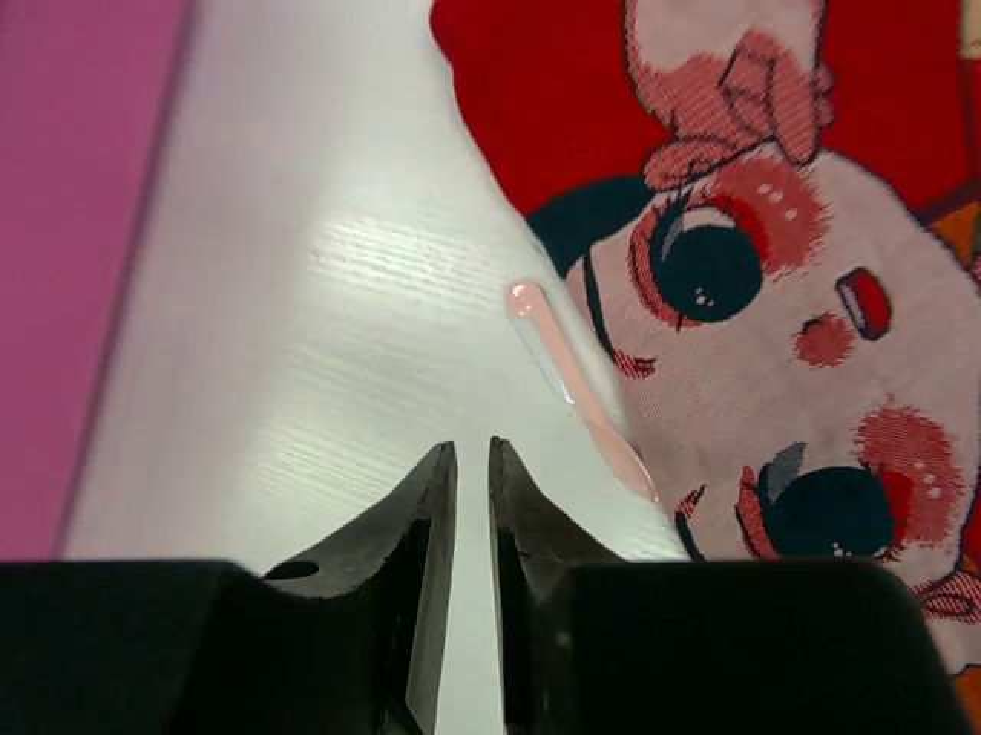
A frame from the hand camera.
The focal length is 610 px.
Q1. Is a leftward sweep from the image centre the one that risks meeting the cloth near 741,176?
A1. no

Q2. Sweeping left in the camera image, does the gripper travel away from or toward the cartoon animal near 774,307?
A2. away from

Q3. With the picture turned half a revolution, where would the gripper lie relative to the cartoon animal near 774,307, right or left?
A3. right

